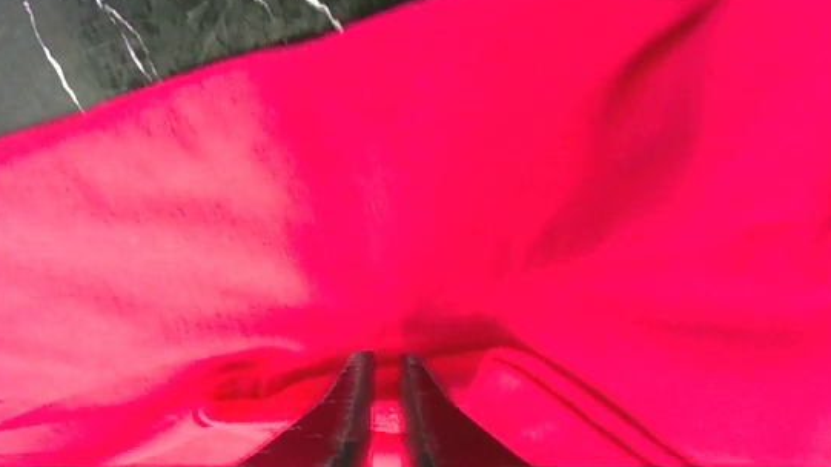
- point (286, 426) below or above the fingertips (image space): below
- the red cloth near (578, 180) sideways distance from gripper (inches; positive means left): -1.7
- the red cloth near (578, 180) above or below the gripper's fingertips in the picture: above
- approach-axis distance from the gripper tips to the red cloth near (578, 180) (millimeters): 20
